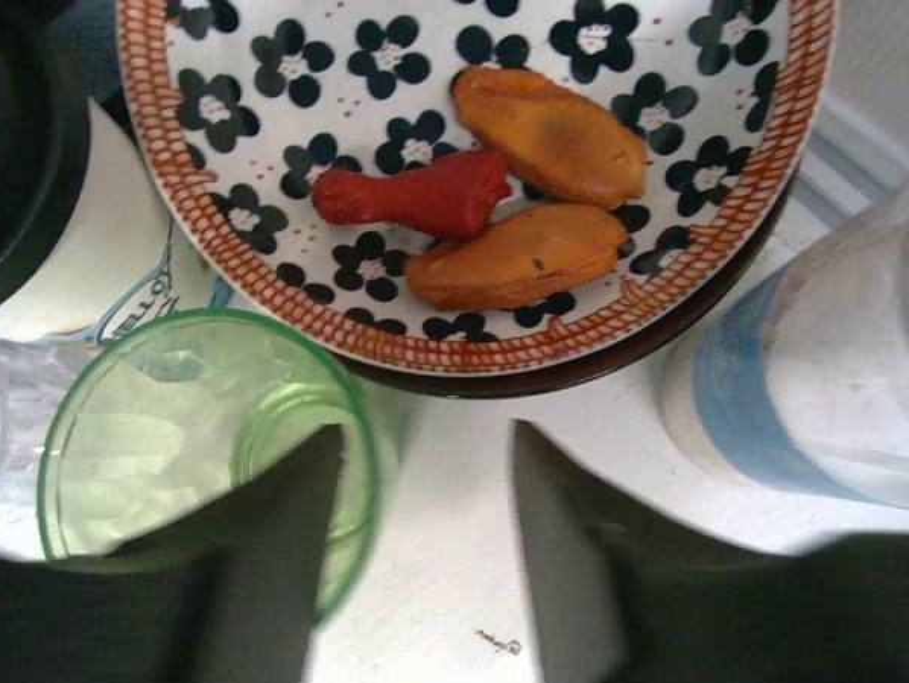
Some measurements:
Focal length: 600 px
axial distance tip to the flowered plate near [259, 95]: 11.2 centimeters
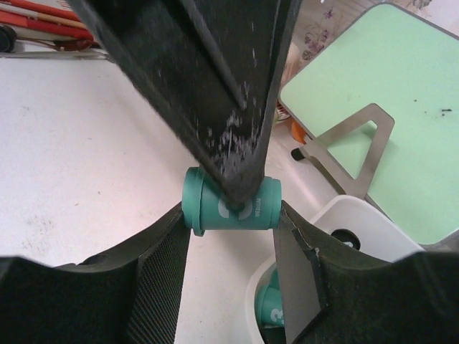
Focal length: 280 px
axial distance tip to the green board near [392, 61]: 32.1 centimeters
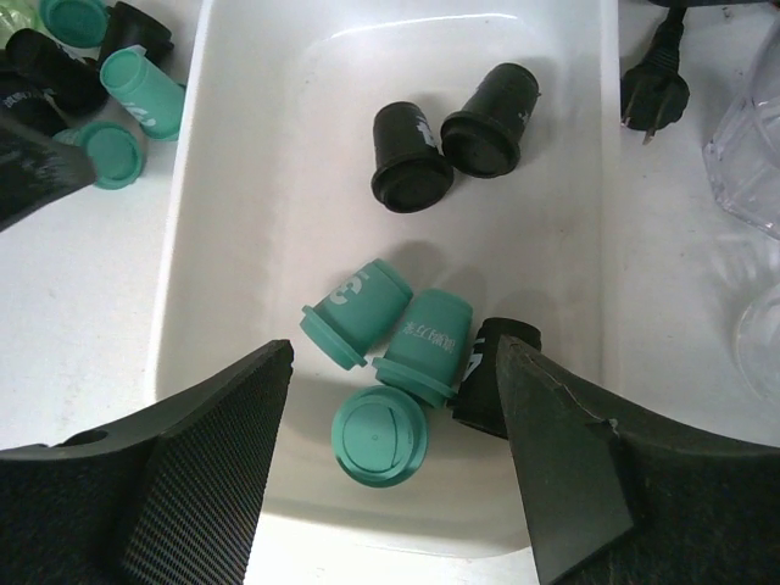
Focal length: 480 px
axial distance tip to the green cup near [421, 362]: 1.6 centimeters
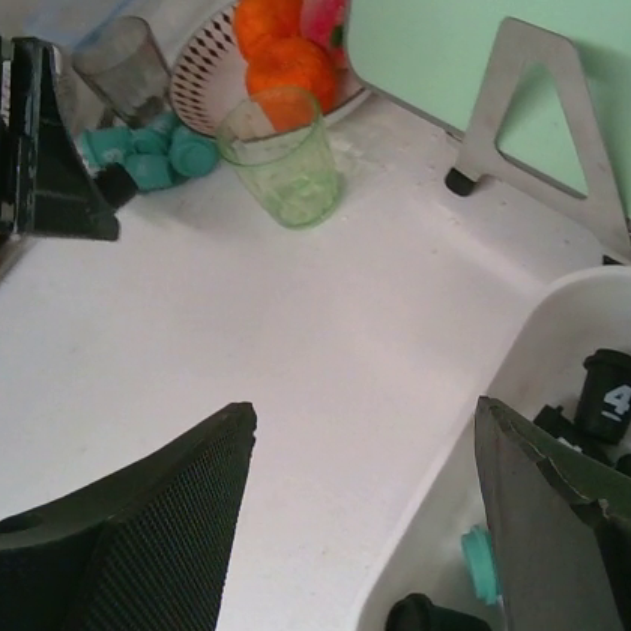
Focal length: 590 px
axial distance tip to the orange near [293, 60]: 36.9 centimeters
